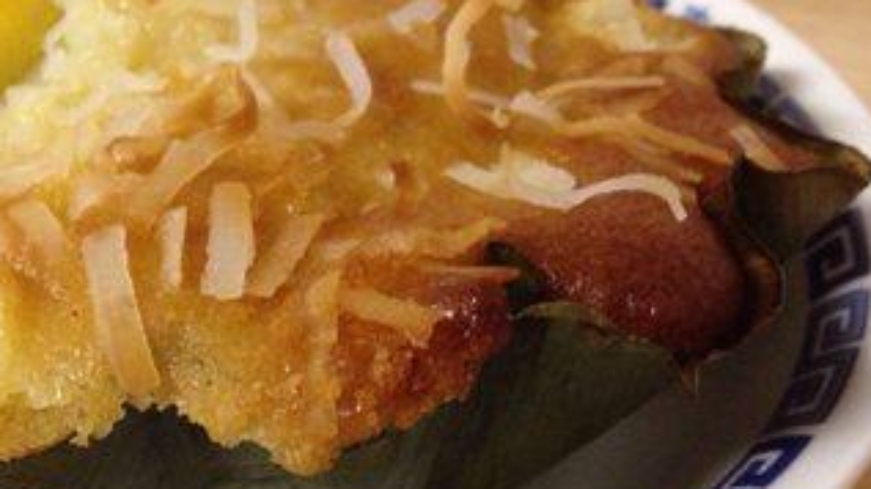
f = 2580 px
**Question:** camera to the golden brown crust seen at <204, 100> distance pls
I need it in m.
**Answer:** 0.312

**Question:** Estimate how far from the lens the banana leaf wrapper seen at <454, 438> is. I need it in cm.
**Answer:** 30.4

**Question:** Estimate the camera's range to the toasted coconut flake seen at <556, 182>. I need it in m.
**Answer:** 0.310

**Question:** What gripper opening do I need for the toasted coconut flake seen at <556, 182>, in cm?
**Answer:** 0.5

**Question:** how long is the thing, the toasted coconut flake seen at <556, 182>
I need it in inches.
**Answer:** 1.1

